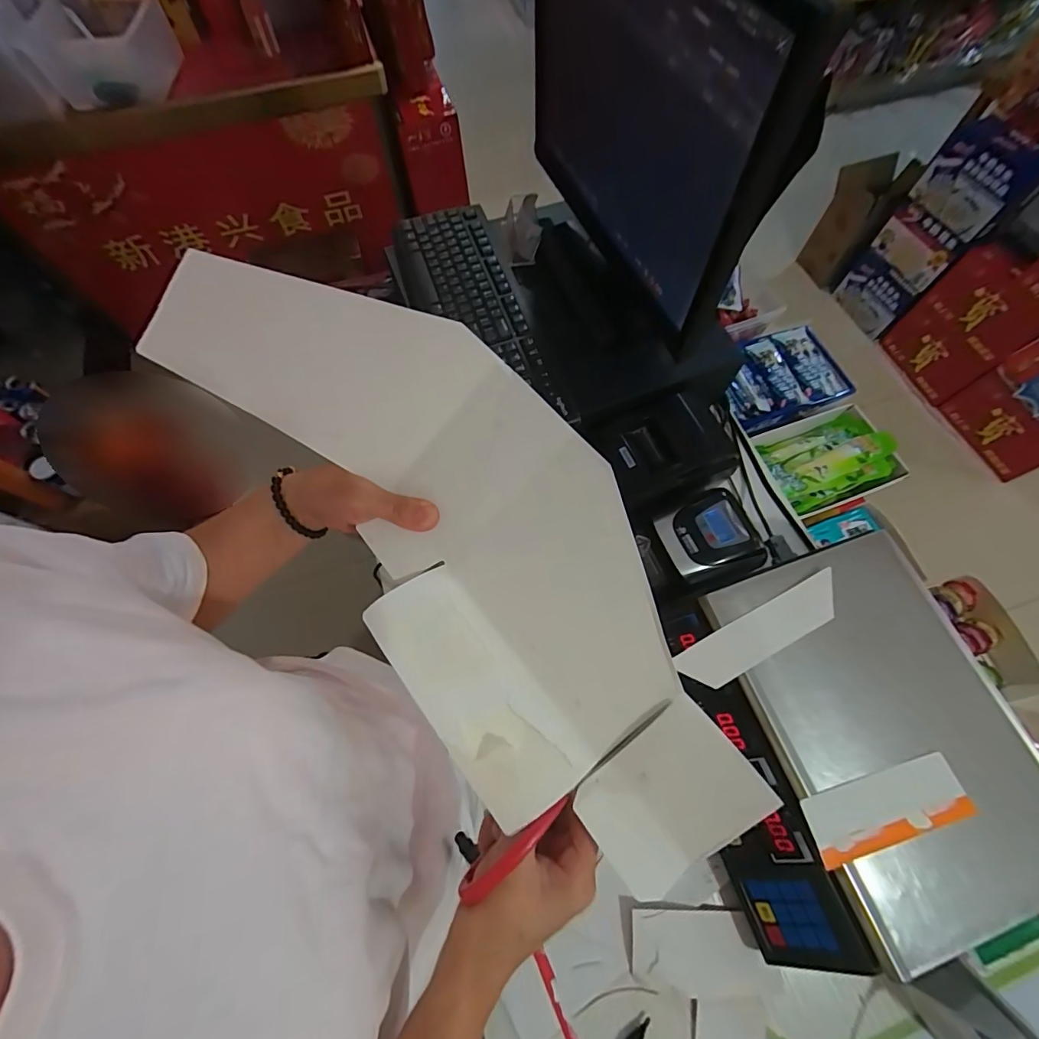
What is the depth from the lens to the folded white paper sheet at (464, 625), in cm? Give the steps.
Edge pixels: (188, 250), (670, 889)
Actual size parallel to the image plane: about 48.7 cm
Size in the image = sqrt((670 - 188)^2 + (889 - 250)^2) = 800 px
Focal length: about 440 px
Depth = focal length * actual size / size in the image = 440 * 48.7 / 800 = 26.8 cm
